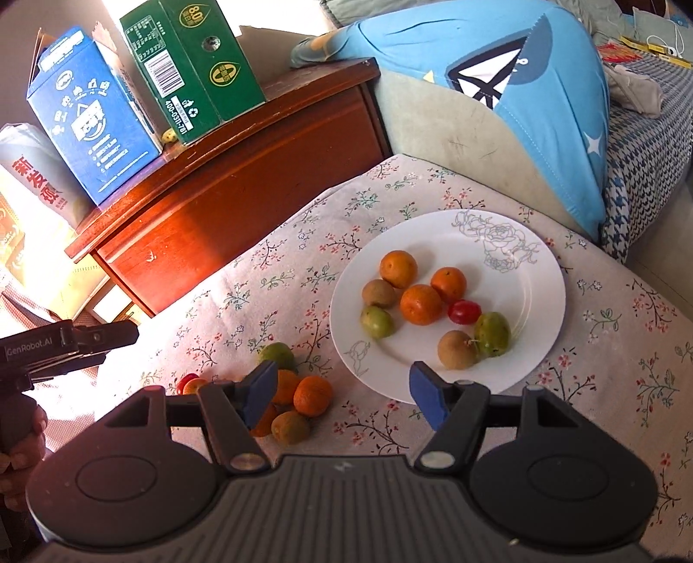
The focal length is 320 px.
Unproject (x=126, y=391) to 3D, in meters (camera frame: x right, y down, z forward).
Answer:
(-0.278, 0.129, 0.334)

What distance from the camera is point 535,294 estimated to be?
22.3 cm

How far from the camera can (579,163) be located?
8.02 inches

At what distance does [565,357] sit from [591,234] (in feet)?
0.513

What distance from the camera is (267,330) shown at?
325 millimetres

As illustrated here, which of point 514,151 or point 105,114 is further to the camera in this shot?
point 105,114

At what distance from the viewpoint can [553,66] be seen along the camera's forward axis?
0.530ft

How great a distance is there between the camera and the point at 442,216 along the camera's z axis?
0.316 metres

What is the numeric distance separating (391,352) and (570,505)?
0.212m

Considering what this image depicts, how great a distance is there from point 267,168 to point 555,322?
0.372 metres

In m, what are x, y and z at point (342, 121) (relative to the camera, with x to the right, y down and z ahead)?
(0.002, -0.235, 0.406)

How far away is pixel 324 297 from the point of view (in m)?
0.327

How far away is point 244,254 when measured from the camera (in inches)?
16.85

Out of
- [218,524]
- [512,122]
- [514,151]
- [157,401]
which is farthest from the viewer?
[514,151]

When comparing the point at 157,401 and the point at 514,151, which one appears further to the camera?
the point at 514,151

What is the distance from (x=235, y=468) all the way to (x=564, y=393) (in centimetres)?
21.6

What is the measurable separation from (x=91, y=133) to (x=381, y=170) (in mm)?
438

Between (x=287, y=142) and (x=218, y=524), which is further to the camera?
(x=287, y=142)

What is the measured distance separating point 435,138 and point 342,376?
305mm

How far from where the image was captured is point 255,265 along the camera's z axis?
40.7 centimetres

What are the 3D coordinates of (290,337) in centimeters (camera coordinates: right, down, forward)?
(-4.9, 4.4, 30.8)

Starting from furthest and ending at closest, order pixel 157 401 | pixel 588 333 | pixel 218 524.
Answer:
pixel 588 333, pixel 157 401, pixel 218 524

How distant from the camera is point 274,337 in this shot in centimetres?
31.3
